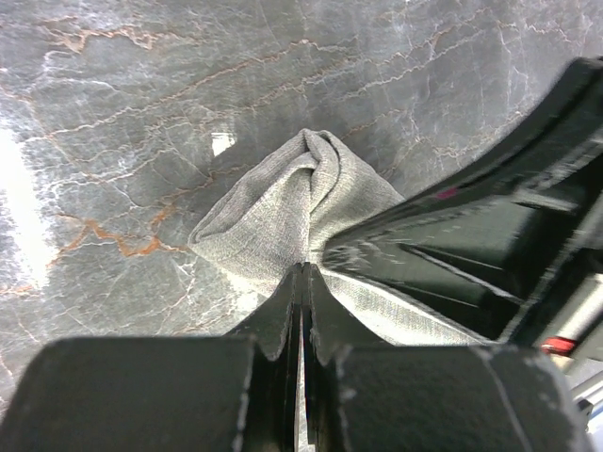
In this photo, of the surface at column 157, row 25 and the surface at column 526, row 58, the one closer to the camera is the surface at column 157, row 25.
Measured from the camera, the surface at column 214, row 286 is 18.5 cm away.
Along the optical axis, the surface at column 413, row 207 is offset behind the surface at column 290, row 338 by 6.6 cm.
